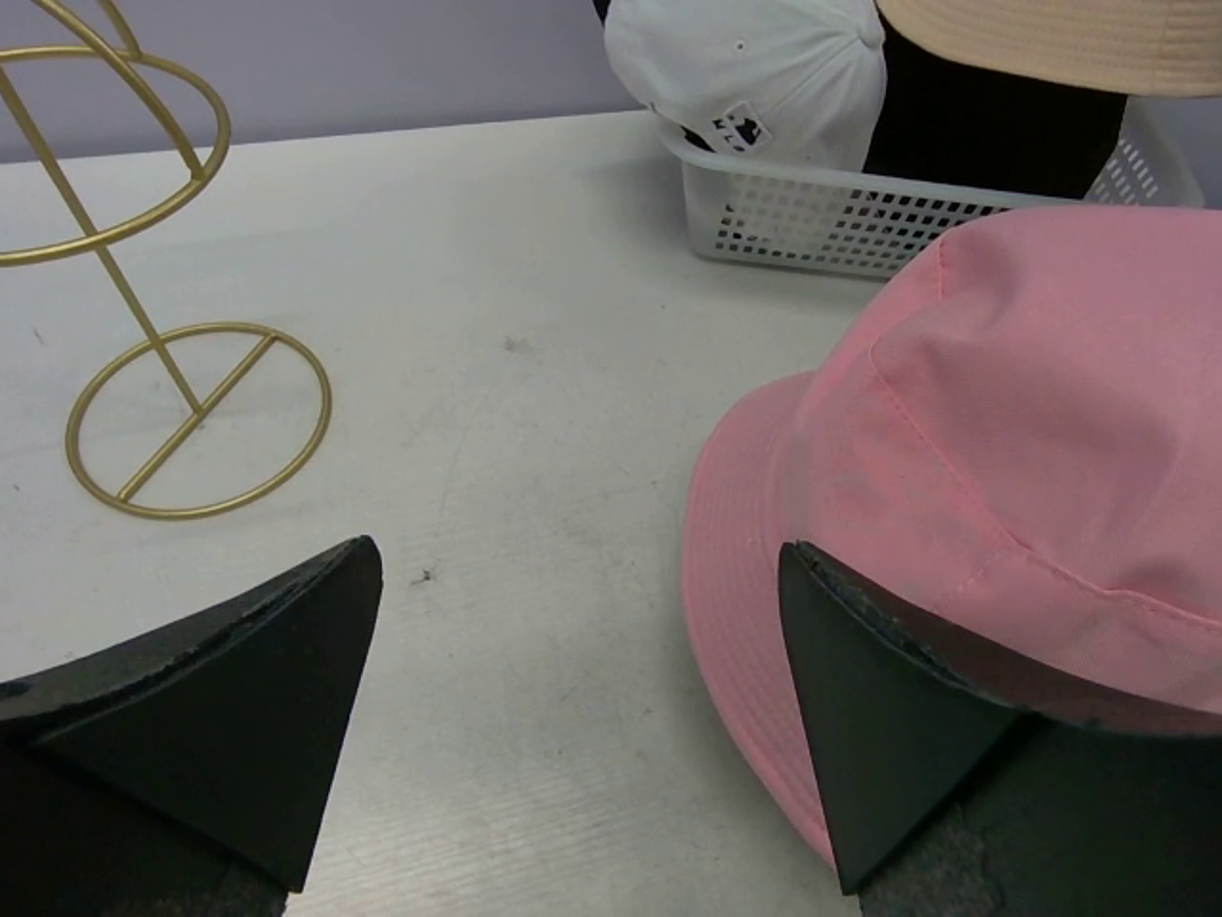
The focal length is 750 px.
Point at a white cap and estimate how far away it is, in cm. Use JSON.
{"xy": [778, 81], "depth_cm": 41.0}
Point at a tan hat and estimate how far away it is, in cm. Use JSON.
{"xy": [1117, 46], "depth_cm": 40.9}
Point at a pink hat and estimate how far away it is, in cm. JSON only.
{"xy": [1003, 447], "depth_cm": 19.1}
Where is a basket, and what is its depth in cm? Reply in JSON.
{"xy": [799, 218], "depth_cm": 49.4}
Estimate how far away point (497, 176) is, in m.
0.594
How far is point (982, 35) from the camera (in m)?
0.427
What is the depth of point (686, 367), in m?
0.493
